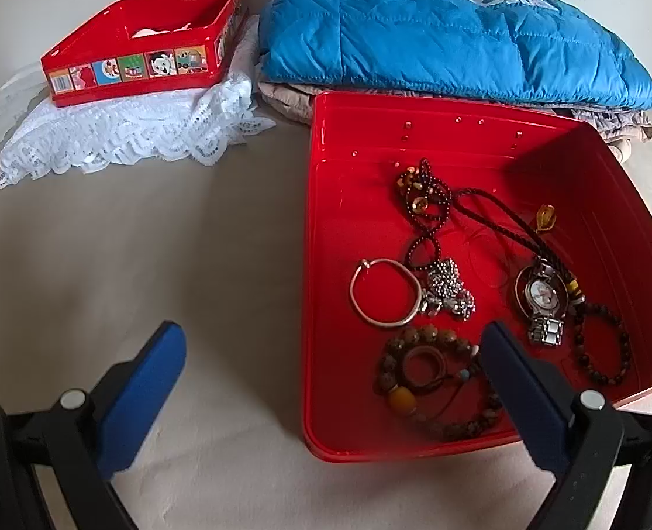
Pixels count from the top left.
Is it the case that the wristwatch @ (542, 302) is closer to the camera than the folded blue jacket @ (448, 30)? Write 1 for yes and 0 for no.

1

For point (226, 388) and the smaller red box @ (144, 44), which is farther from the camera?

smaller red box @ (144, 44)

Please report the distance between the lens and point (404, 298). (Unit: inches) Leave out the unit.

9.0

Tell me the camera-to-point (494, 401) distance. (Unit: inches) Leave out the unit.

7.3

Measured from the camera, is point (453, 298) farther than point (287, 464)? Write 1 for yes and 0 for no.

1

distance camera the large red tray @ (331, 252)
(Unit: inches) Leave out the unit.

9.6

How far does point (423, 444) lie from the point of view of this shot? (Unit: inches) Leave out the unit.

6.9

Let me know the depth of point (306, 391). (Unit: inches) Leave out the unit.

5.2

